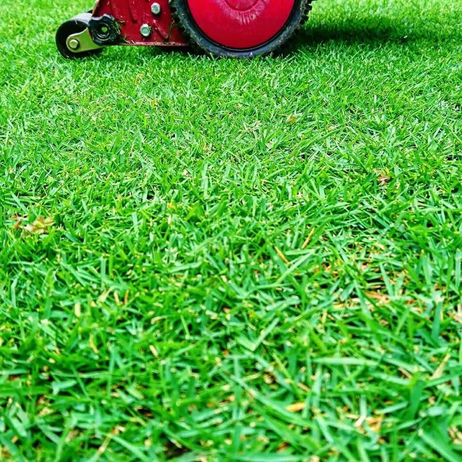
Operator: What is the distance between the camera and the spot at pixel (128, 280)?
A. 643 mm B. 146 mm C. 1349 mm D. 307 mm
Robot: A. 643 mm
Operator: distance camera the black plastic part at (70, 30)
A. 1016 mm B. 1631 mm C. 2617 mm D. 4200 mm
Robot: A. 1016 mm
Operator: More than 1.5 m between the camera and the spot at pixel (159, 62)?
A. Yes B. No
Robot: B. No
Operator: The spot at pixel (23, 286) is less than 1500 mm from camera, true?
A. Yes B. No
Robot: A. Yes
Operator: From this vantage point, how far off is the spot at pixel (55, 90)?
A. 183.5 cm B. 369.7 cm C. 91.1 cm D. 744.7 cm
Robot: C. 91.1 cm
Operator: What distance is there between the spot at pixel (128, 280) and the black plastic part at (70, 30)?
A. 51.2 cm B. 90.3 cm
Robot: A. 51.2 cm
